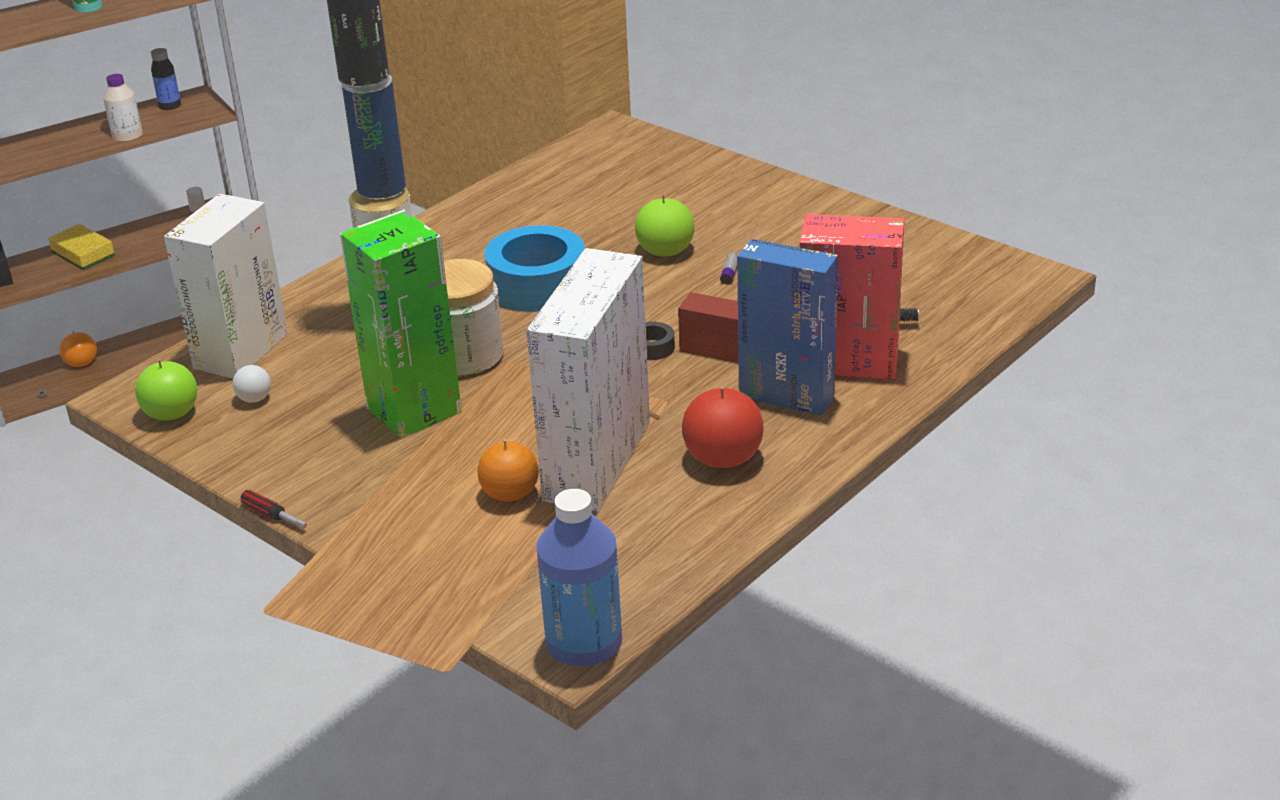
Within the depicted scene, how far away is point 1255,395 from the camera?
130.16 inches

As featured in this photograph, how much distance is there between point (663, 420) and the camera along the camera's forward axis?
1.845 meters

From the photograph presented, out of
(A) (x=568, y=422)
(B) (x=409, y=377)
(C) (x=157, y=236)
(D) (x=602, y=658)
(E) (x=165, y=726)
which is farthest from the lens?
(C) (x=157, y=236)

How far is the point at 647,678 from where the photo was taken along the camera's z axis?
2755mm

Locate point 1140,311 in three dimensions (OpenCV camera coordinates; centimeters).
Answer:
(99.8, -17.6, 355.9)

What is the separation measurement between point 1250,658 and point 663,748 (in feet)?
3.000

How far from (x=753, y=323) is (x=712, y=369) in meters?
0.121

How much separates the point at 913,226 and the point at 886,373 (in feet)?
1.093

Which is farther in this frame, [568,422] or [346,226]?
[346,226]

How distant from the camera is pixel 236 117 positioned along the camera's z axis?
10.969 feet

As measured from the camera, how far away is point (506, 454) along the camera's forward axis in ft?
5.629

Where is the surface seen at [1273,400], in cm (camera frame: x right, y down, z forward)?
(116.7, 0.1, 329.1)

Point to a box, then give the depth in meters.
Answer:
(402, 321), 1.770 meters

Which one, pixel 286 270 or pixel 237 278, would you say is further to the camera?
pixel 286 270

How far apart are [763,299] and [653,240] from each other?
32.5 centimetres

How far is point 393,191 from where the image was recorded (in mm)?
1929

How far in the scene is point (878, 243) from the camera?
1805mm

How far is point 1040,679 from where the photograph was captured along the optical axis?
2.718 meters

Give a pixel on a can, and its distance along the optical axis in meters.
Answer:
(375, 141), 1.889 meters
